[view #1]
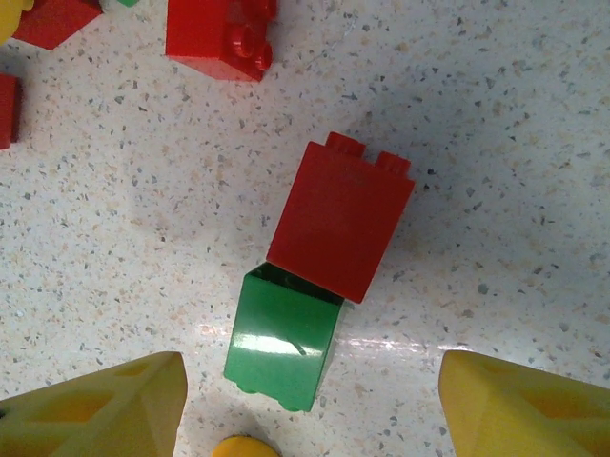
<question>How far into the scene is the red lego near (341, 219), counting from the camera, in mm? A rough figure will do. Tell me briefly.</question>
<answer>Around 106 millimetres.</answer>
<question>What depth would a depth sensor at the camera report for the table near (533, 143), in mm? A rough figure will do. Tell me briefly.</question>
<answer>It's 116 millimetres away.</answer>
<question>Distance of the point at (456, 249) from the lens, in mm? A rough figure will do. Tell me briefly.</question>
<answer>127 millimetres.</answer>
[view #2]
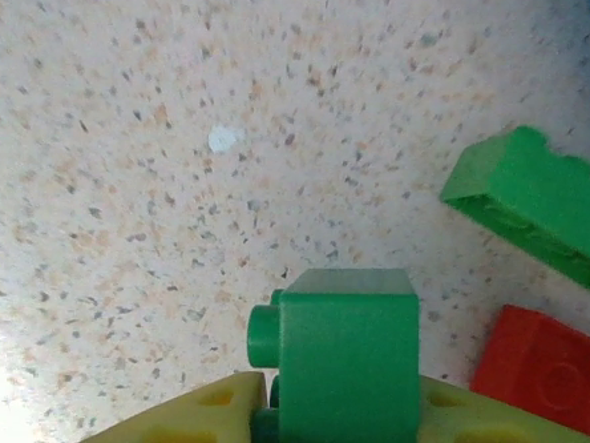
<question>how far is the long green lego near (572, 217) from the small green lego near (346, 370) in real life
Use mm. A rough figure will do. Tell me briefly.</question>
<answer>Around 92 millimetres.</answer>
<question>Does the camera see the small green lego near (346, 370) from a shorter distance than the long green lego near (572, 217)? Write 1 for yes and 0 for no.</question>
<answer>1</answer>
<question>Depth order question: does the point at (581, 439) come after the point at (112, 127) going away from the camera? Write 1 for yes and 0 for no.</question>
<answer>0</answer>
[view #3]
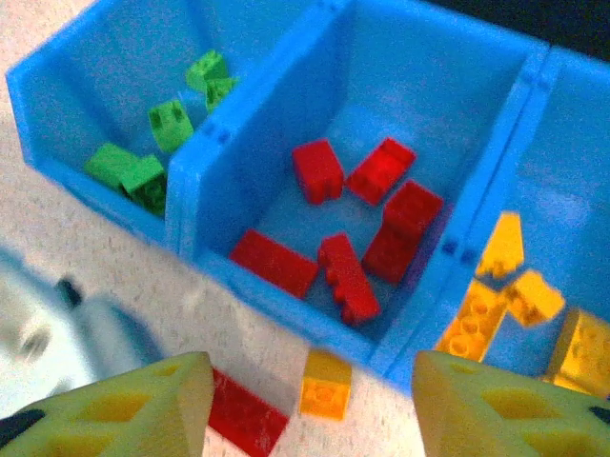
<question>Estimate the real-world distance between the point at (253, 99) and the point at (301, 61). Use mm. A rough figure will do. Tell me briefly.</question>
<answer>It's about 50 millimetres.</answer>
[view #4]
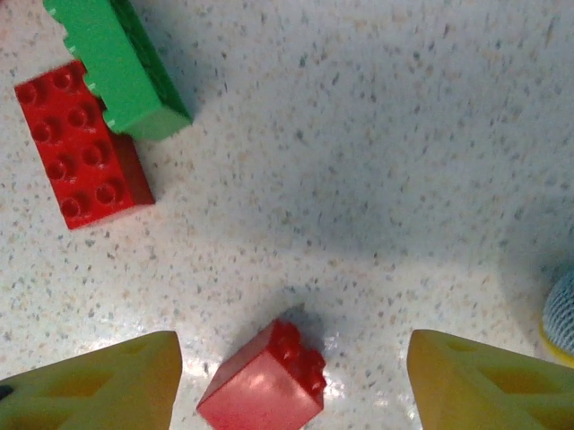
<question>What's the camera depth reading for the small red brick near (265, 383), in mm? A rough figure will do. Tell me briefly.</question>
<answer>About 130 millimetres.</answer>
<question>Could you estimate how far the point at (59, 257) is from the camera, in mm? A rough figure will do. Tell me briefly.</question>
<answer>It's roughly 166 millimetres from the lens.</answer>
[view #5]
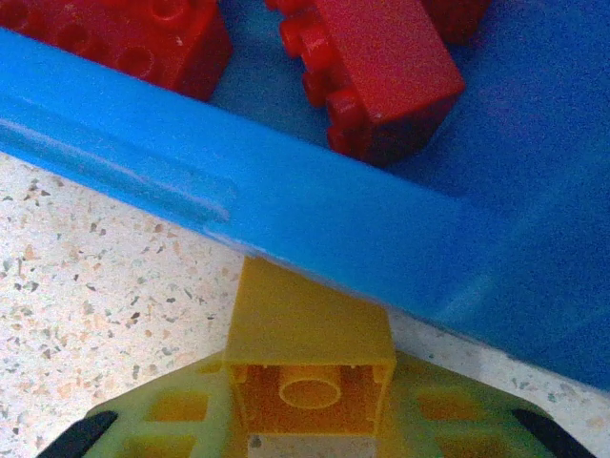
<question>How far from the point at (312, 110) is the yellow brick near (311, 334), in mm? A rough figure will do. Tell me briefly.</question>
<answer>approx 62 millimetres</answer>
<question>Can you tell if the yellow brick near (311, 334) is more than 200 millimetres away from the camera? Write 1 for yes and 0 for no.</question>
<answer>0</answer>
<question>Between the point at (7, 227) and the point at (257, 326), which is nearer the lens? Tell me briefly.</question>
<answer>The point at (257, 326) is closest.</answer>
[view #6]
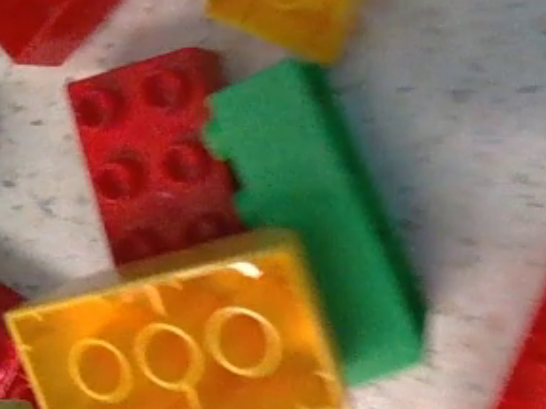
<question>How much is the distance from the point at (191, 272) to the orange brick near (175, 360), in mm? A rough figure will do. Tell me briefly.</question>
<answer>About 20 millimetres apart.</answer>
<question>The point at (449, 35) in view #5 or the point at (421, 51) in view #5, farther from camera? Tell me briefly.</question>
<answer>The point at (449, 35) in view #5 lies farther out.</answer>
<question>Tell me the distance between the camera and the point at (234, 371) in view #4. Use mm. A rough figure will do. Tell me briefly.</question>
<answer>135 millimetres or so.</answer>
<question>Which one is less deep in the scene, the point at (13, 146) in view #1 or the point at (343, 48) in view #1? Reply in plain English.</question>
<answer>The point at (343, 48) in view #1, by the look of it.</answer>
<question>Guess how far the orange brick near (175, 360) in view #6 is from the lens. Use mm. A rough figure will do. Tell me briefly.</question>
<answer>That's 142 millimetres.</answer>
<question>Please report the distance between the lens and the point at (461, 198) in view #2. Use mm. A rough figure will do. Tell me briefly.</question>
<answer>The depth is 152 millimetres.</answer>
